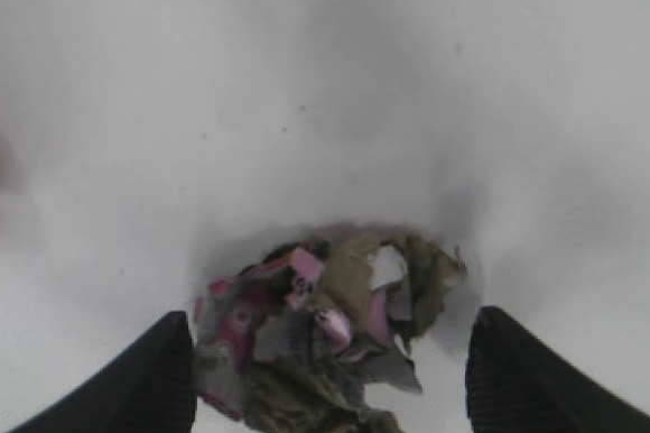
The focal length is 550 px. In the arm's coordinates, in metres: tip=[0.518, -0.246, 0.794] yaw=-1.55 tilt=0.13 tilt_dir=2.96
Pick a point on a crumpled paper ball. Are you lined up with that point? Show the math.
Crumpled paper ball: at (321, 343)
Going straight down, the gripper lands at: (328, 325)
Error right in the image ~ -0.002 m
Error up in the image ~ 0.008 m (measured in the arm's xy plane; from this camera angle, the point appears below the landing spot)
Image right, in the arm's axes = (cos(yaw), sin(yaw)) = (cos(-1.55), sin(-1.55)) = (0.021, -1.000)
Image up, in the arm's axes = (-sin(yaw), cos(yaw)) = (1.000, 0.021)
Move = error right * image right + error up * image up = -0.002 * (0.021, -1.000) + 0.008 * (1.000, 0.021) = (0.008, 0.002) m
New position = tip + move = (0.518, -0.246) + (0.008, 0.002) = (0.526, -0.244) m
Distance to move = sqrt(0.008**2 + 0.002**2) = 0.008 m
Lined up (within 0.02 m)? 0.008 < 0.02, so yes
